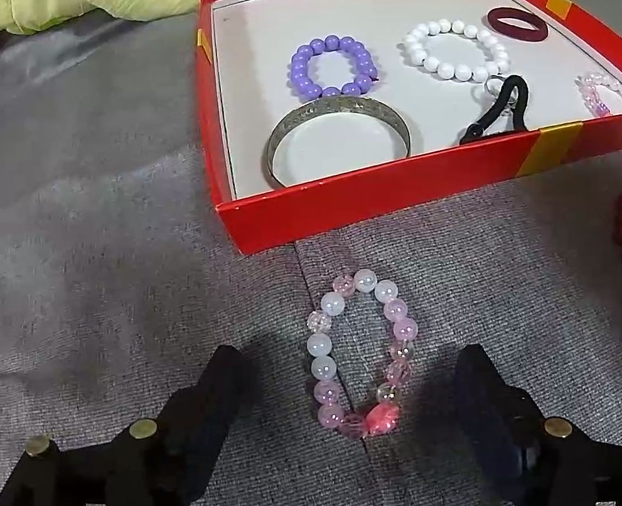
- 3D distance between the surface at (122, 395) and the surface at (198, 388): 5.0 centimetres.
- depth of the surface at (293, 341): 12.5 centimetres.
- relative depth the surface at (103, 239) wrt the surface at (122, 395): 4.1 centimetres.
- the surface at (565, 283) depth estimate: 11.9 centimetres.
- the surface at (305, 167)/the surface at (281, 80) closer to camera: The surface at (305, 167).
- measured distance the surface at (293, 341) to the surface at (565, 283): 10.1 centimetres.
- range to the surface at (198, 388): 9.2 centimetres.
